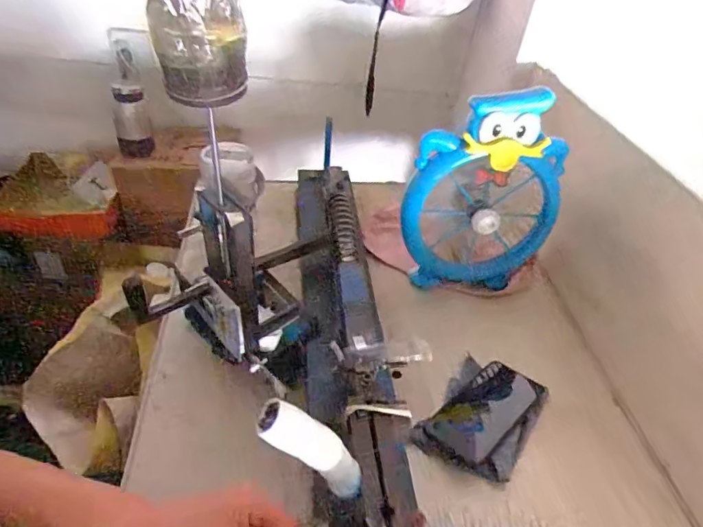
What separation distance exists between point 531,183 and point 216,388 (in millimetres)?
517

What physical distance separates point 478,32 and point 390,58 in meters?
0.220

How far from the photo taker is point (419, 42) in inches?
45.36

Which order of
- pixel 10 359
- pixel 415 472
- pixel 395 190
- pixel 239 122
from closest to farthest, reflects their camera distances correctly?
pixel 415 472 → pixel 395 190 → pixel 10 359 → pixel 239 122

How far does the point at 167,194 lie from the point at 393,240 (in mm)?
660

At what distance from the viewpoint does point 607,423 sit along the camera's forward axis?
0.667m

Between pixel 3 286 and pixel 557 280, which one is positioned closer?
pixel 557 280

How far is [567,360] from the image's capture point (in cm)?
70.6

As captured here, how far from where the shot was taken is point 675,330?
2.032ft

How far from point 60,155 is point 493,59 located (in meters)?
1.198

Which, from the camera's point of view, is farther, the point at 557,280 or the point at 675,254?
the point at 557,280

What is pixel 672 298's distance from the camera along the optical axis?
24.30 inches

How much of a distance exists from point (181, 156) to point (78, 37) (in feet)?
1.396

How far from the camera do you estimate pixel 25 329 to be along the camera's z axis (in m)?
1.312

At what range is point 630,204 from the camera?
63.4cm

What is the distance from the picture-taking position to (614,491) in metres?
0.639

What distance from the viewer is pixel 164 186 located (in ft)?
4.022

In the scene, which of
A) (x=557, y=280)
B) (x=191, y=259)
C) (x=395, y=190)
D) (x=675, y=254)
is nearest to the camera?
(x=675, y=254)

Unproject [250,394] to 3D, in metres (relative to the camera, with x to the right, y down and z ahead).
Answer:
(-0.132, 0.171, 0.623)

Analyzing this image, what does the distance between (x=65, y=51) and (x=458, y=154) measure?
3.961 feet

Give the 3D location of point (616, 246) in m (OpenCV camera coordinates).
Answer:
(0.363, -0.024, 0.655)

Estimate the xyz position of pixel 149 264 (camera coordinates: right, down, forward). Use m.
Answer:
(-0.498, 0.003, 1.178)

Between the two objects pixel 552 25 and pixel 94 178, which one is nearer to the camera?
pixel 552 25
